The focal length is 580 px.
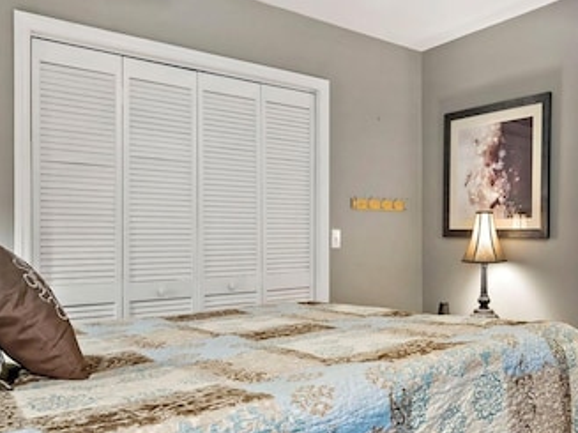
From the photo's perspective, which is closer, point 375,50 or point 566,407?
point 566,407

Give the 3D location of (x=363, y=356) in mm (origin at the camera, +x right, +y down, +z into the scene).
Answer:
(179, 334, 1345)

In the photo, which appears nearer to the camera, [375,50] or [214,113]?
[214,113]

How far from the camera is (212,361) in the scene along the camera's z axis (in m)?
1.37

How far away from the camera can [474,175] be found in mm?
3692

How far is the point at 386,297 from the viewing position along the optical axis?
12.8 feet

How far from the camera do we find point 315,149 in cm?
369

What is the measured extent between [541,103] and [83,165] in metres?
2.49

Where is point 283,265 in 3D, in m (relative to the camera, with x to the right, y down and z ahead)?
(-0.02, 0.30, 3.52)

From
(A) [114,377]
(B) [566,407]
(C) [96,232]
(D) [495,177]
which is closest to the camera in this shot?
(A) [114,377]

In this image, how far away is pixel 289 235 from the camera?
3.56 meters

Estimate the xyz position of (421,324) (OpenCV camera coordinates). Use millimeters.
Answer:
(438, 355, 1838)

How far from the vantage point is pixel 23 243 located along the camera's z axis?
9.02ft

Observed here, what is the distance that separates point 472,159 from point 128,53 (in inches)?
83.4

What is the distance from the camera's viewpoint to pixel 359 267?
381 centimetres

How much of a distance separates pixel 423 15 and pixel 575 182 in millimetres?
1384

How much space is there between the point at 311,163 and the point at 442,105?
106cm

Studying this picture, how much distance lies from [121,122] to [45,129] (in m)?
0.35

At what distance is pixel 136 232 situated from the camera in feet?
10.1

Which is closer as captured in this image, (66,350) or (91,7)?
(66,350)

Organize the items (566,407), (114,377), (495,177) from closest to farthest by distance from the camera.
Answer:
1. (114,377)
2. (566,407)
3. (495,177)

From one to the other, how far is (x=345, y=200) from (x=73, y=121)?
1.63 meters

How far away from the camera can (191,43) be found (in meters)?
3.26
